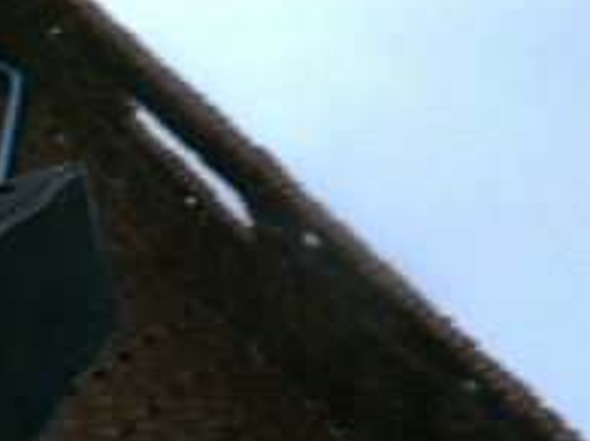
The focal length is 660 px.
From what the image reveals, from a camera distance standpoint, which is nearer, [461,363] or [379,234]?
[461,363]

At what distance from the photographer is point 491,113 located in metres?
0.35

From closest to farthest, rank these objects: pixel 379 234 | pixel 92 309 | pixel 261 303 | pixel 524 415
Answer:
pixel 92 309 → pixel 524 415 → pixel 261 303 → pixel 379 234

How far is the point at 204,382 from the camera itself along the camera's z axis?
26.5cm

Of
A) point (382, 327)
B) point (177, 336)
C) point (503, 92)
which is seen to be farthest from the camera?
point (503, 92)

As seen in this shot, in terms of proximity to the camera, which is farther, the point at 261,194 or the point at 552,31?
the point at 552,31

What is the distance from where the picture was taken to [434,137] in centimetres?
34.3

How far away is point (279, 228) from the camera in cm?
18.8

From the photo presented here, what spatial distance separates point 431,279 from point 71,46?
171 millimetres

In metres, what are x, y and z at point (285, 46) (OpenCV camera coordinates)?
(-0.004, -0.100, 0.389)

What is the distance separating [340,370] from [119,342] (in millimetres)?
106

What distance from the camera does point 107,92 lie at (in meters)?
0.25

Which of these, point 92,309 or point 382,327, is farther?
point 382,327

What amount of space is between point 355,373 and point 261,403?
67 millimetres

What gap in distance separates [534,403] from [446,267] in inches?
6.42

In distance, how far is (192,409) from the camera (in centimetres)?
25.8

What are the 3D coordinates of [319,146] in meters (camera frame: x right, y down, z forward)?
(0.013, -0.038, 0.341)

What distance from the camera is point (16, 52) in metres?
0.34

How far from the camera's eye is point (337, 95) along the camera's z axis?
14.30 inches

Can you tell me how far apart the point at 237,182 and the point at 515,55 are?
0.25 meters

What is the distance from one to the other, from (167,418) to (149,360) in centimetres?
2.6

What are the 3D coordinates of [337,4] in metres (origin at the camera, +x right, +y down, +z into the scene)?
(0.027, -0.133, 0.411)

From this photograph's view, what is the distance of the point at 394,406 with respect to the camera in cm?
19.3
